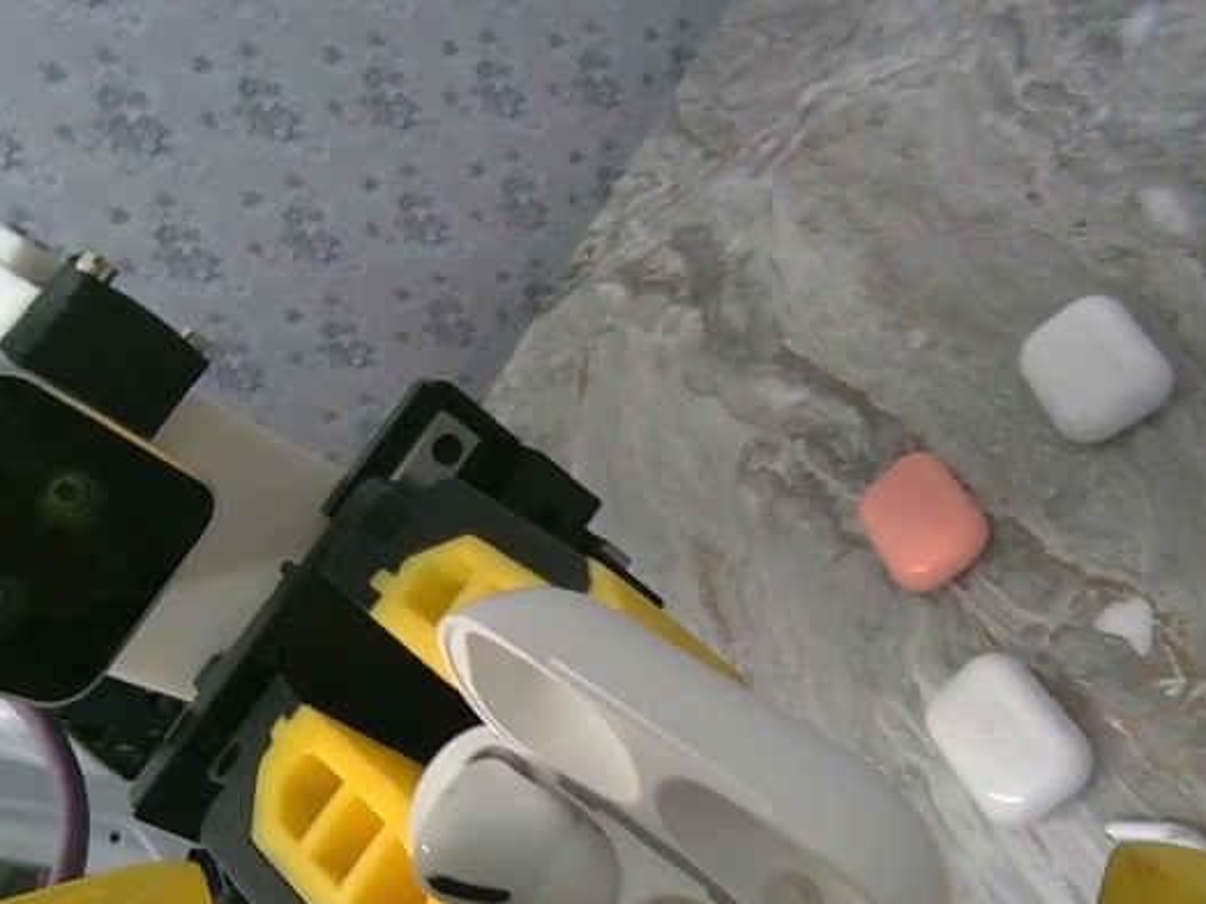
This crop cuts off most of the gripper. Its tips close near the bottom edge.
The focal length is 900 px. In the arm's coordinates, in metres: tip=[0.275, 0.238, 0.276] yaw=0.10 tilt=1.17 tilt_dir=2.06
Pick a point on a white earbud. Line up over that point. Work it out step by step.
White earbud: pixel (501, 847)
Where the gripper would land: (672, 899)
Offset right in the picture ≈ -0.014 m
Offset up in the picture ≈ 0.005 m
Picture right, in the arm's axes = (cos(yaw), sin(yaw)) = (cos(0.10), sin(0.10)) = (0.995, 0.100)
Picture up, in the arm's axes = (-sin(yaw), cos(yaw)) = (-0.100, 0.995)
Move = offset right · picture right + offset up · picture up = -0.014 · (0.995, 0.100) + 0.005 · (-0.100, 0.995) = (-0.014, 0.004) m
Target = tip + move = (0.275, 0.238) + (-0.014, 0.004) = (0.261, 0.242) m
Distance to move = √((-0.014)² + 0.004²) = 0.015 m
Already lined up (within 0.02 m)? 0.015 < 0.02, so yes
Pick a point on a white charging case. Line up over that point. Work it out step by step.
White charging case: pixel (824, 859)
Where the gripper would land: (672, 899)
Offset right in the picture ≈ 0.022 m
Offset up in the picture ≈ 0.000 m
Picture right, in the arm's axes = (cos(yaw), sin(yaw)) = (cos(0.10), sin(0.10)) = (0.995, 0.100)
Picture up, in the arm's axes = (-sin(yaw), cos(yaw)) = (-0.100, 0.995)
Move = offset right · picture right + offset up · picture up = 0.022 · (0.995, 0.100) + 0.000 · (-0.100, 0.995) = (0.022, 0.002) m
Target = tip + move = (0.275, 0.238) + (0.022, 0.002) = (0.297, 0.240) m
Distance to move = √(0.022² + 0.002²) = 0.022 m
Already lined up (within 0.02 m)? 0.022 ≥ 0.02, so no
